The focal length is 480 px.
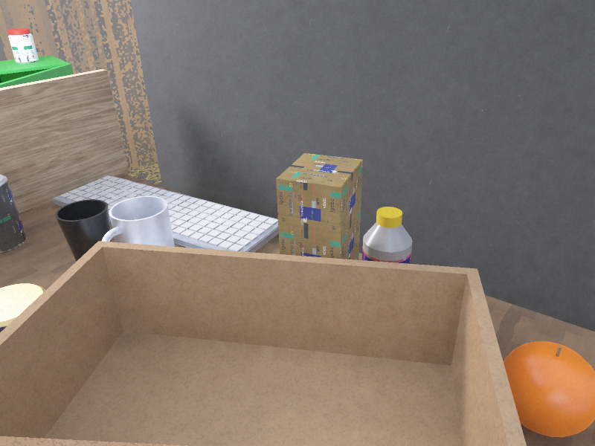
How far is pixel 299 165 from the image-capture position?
513 mm

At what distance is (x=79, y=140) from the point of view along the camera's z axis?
0.928 m

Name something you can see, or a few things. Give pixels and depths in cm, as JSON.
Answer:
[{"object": "keyboard", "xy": [187, 215], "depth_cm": 80.5}, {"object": "cup", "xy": [85, 228], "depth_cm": 65.6}]

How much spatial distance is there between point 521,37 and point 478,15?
0.060 metres

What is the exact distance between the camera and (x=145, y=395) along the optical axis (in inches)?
19.04

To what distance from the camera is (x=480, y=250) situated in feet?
2.359

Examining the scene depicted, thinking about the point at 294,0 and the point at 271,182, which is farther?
the point at 271,182

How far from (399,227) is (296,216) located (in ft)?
0.461

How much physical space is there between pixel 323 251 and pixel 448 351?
0.167 meters

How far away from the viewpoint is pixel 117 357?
532 mm

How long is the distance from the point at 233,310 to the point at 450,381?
0.240 m

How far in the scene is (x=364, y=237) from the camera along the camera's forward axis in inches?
23.05

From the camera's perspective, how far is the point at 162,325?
1.823 ft

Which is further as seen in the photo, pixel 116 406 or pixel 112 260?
pixel 112 260

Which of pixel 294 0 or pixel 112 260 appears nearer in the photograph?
pixel 112 260

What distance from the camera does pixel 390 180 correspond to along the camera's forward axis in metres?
0.765

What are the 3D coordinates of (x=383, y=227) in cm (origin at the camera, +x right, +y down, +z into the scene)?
(10.1, 0.6, 56.4)

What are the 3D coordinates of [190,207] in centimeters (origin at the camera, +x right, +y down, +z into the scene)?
(-18.6, -2.7, 83.3)
